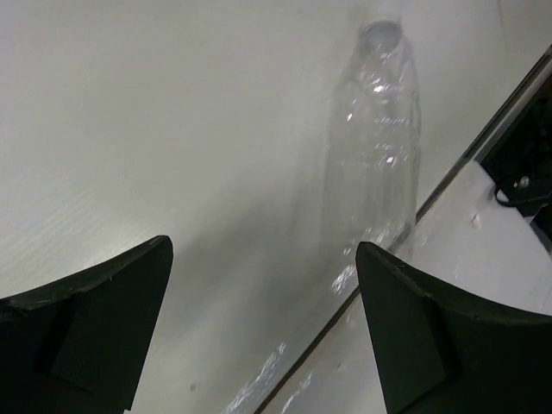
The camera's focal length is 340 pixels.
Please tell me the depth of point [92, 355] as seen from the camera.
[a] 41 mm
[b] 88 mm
[b]

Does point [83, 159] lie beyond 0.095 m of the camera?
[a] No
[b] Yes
[b]

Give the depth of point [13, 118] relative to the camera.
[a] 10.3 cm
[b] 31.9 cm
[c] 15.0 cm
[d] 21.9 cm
[d]

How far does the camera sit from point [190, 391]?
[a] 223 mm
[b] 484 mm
[a]

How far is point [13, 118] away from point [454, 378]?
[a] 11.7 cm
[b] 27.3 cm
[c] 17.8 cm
[b]

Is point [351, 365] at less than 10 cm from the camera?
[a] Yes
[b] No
[b]

